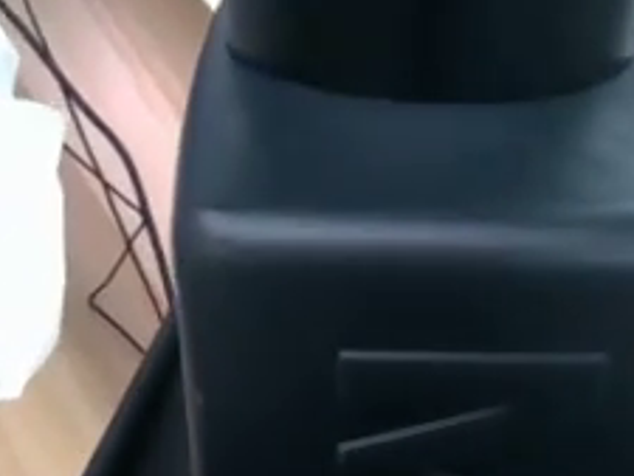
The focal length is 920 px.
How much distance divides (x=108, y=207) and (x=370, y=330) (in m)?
0.54

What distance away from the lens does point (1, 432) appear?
0.34 m

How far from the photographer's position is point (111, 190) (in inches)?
23.32

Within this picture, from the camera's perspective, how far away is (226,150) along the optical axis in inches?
2.31

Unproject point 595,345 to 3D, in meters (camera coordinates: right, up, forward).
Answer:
(0.017, -0.007, 0.056)

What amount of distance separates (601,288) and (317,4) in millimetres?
26

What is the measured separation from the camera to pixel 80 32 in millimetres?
664

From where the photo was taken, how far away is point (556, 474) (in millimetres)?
60

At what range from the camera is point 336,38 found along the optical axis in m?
0.06

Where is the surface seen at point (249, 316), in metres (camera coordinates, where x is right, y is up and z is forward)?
(-0.004, -0.005, 0.055)

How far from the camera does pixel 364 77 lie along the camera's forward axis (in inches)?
2.47

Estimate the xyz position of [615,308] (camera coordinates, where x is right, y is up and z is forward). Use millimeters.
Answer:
(18, -4, 55)

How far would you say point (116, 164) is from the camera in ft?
2.01

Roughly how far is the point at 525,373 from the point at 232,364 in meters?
0.02

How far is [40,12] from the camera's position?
0.68m

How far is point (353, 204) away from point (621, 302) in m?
0.02
